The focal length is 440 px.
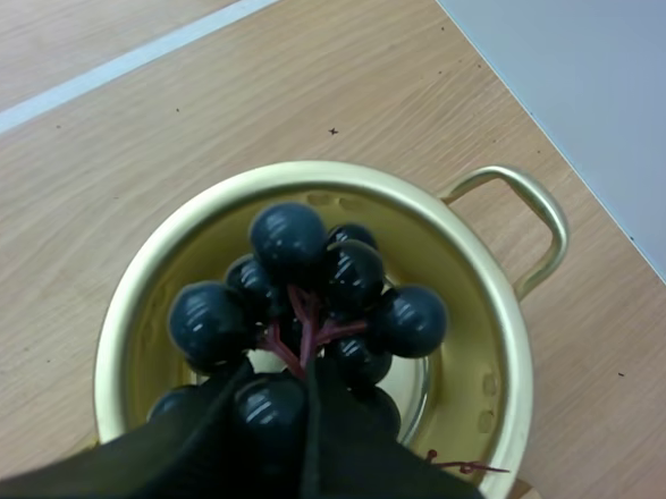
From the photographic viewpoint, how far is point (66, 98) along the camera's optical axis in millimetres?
257

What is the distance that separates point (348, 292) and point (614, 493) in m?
0.21

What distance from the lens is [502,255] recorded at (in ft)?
0.84

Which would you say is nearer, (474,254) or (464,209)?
(474,254)

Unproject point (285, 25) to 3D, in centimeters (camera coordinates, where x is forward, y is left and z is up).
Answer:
(28.4, 3.1, 14.5)

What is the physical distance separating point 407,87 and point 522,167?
8.8cm

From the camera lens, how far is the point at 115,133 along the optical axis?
0.835 ft

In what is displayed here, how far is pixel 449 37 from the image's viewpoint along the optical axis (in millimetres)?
294

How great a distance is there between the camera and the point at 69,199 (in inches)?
9.52

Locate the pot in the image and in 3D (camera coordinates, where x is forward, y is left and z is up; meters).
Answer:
(481, 321), at (0.182, -0.062, -0.030)

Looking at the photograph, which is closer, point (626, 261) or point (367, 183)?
point (367, 183)

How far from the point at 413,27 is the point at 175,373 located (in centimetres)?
25.8

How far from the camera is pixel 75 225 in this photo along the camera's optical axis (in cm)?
23.8

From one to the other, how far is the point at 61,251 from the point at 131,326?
10.5 centimetres

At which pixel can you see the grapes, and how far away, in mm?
[306, 303], 126 mm

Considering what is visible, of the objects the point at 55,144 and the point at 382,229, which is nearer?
the point at 382,229

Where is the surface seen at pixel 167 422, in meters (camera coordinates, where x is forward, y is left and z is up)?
(0.078, 0.030, -0.031)

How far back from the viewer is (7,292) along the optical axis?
0.23 m

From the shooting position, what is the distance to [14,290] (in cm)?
22.7
